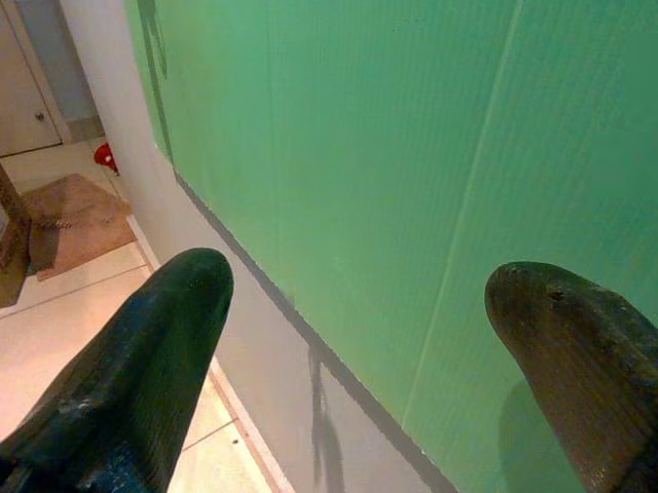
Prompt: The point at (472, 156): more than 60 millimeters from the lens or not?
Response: yep

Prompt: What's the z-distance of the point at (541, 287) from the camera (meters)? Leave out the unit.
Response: 0.08

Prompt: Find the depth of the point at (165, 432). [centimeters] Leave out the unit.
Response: 7

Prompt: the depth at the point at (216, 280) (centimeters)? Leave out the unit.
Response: 9

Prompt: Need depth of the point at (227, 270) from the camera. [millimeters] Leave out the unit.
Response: 99

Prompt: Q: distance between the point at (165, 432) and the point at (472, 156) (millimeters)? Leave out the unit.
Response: 93

